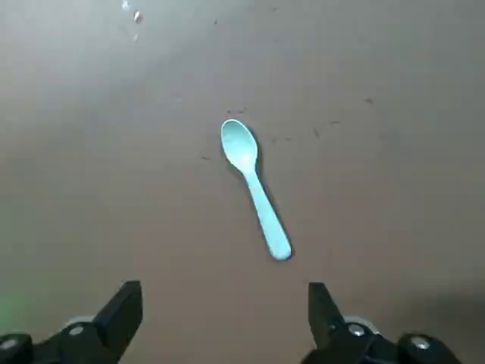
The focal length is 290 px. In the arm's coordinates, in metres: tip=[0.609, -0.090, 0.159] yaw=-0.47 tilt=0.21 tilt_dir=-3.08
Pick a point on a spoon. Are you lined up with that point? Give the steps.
Spoon: at (239, 145)
Spot straight below the gripper: (261, 204)
Error right in the picture ≈ -0.021 m
Error up in the picture ≈ 0.060 m
Picture right, in the arm's axes = (cos(yaw), sin(yaw)) = (cos(-0.47), sin(-0.47)) = (0.892, -0.453)
Picture up, in the arm's axes = (-sin(yaw), cos(yaw)) = (0.453, 0.892)
Move = error right · picture right + error up · picture up = -0.021 · (0.892, -0.453) + 0.060 · (0.453, 0.892) = (0.008, 0.063) m
Target = tip + move = (0.609, -0.090) + (0.008, 0.063) = (0.617, -0.027) m
Distance to move = √(0.008² + 0.063²) = 0.064 m
Lined up (within 0.02 m)? 0.064 ≥ 0.02, so no
